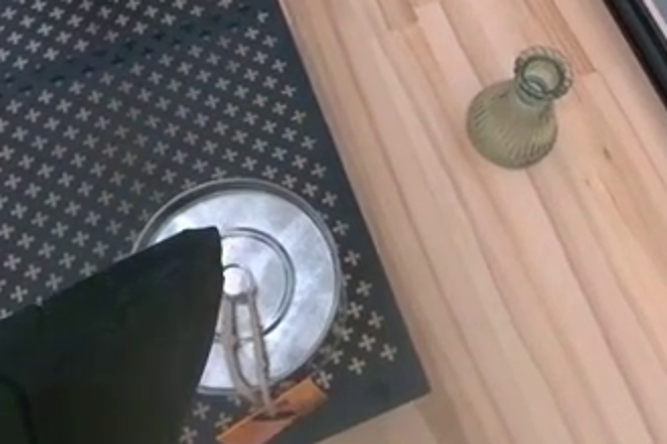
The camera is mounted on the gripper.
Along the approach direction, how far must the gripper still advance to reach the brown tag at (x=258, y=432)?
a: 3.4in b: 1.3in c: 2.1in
a
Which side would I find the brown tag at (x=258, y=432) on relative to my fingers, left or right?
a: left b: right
a
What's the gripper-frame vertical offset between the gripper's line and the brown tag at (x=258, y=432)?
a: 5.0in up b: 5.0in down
b
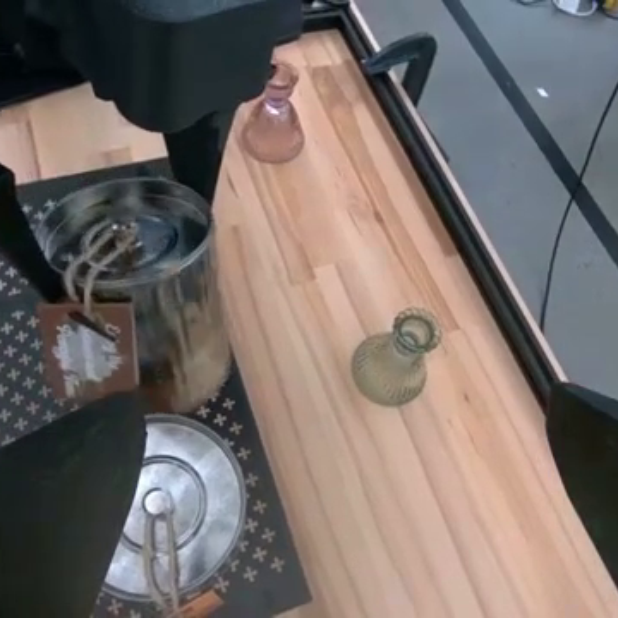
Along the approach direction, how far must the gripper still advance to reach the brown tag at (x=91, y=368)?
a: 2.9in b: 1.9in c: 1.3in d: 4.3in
d
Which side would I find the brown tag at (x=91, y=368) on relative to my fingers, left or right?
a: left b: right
a
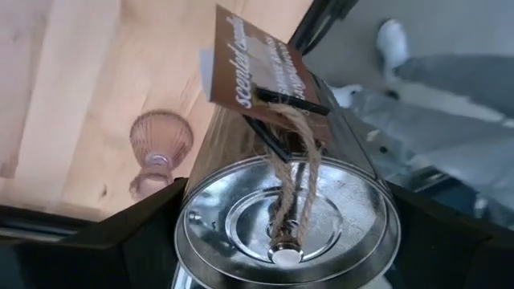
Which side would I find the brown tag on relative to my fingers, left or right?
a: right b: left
b
